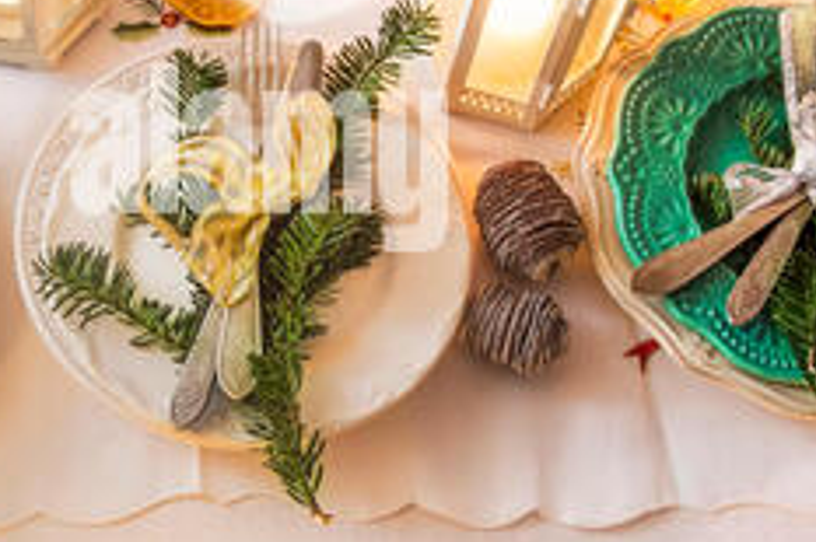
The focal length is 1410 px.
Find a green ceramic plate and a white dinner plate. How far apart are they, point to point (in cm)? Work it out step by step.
Green ceramic plate: pixel (712, 141), depth ~ 87.2 cm
White dinner plate: pixel (358, 316), depth ~ 81.2 cm
Offset across the image ~ 24.6 cm
Depth offset = 87.2 - 81.2 = 6.0 cm
Straight-line distance = sqrt(offset across the image**2 + depth offset**2) = sqrt(24.6**2 + 6.0**2) = 25.3 cm
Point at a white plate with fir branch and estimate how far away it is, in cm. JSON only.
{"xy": [309, 264], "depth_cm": 79.1}
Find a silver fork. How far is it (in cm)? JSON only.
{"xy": [246, 316], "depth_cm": 77.5}
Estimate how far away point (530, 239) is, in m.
0.82
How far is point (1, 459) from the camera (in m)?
0.82
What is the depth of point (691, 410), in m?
0.84
